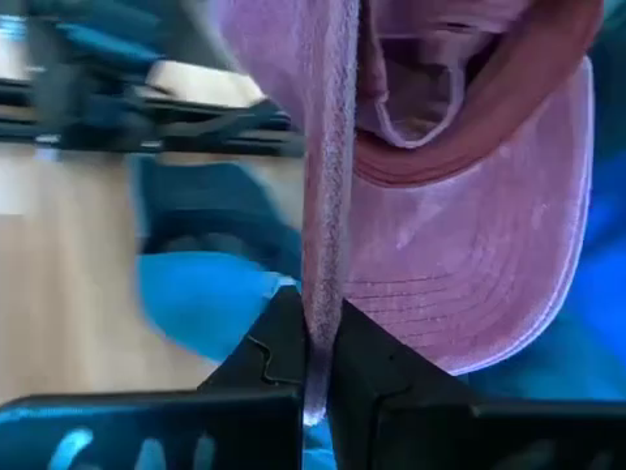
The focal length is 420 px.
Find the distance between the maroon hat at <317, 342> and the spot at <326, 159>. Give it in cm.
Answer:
Approximately 3 centimetres
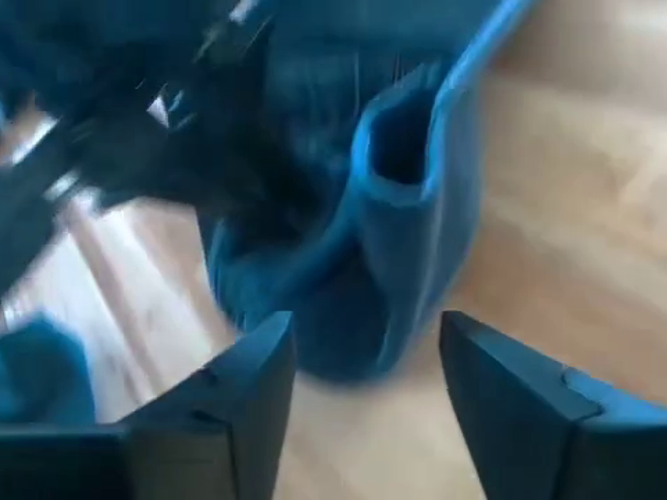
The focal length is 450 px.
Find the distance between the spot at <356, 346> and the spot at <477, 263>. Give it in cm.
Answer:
Approximately 6 centimetres
